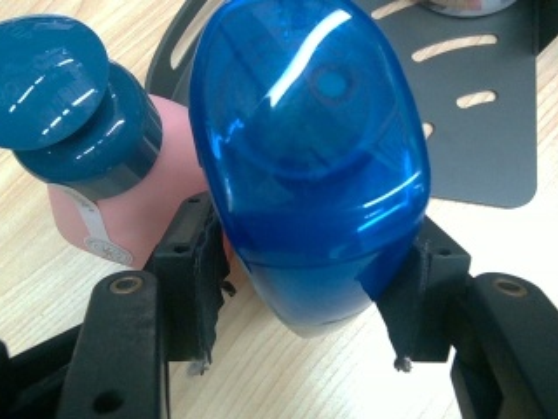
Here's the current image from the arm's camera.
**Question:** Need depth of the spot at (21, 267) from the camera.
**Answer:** 8.3 inches

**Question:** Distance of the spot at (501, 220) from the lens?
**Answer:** 8.6 inches

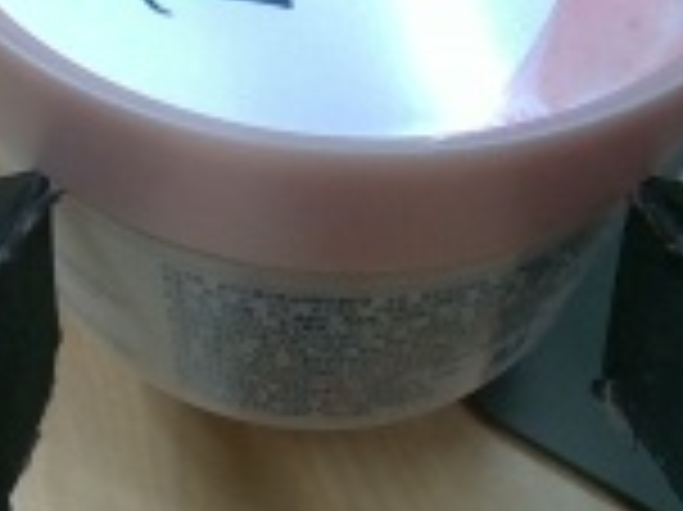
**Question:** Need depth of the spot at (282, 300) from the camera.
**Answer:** 3.4 inches

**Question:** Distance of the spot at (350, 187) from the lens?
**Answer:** 2.7 inches

